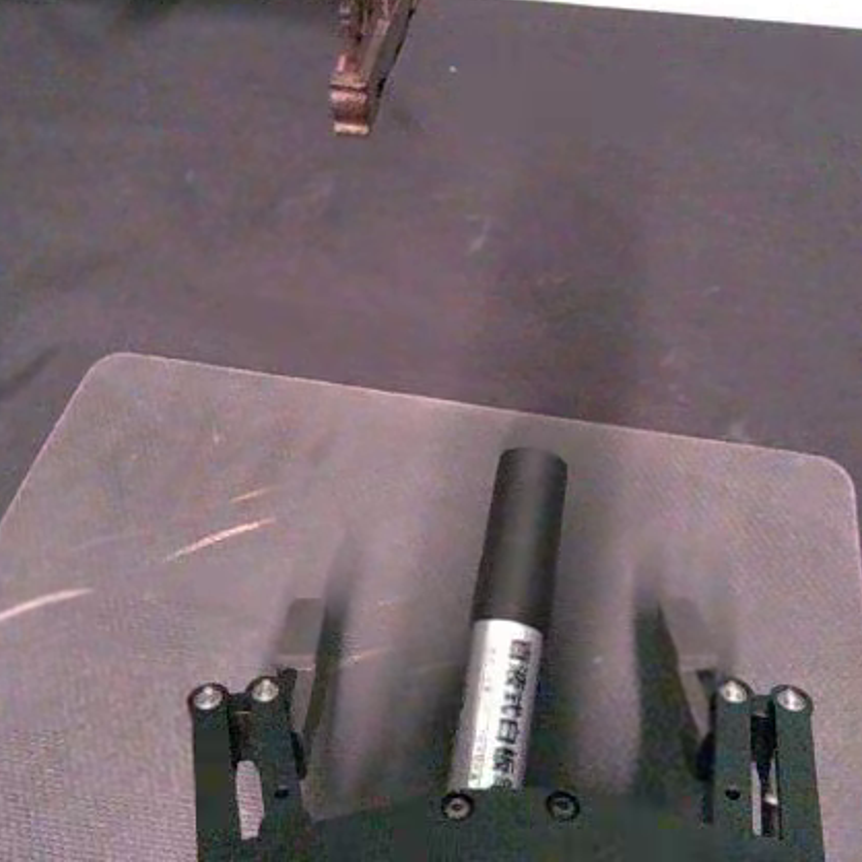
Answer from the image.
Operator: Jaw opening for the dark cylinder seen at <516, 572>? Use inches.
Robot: about 0.7 in
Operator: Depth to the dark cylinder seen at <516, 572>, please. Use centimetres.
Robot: about 19.2 cm
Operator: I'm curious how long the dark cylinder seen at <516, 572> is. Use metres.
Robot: about 0.044 m
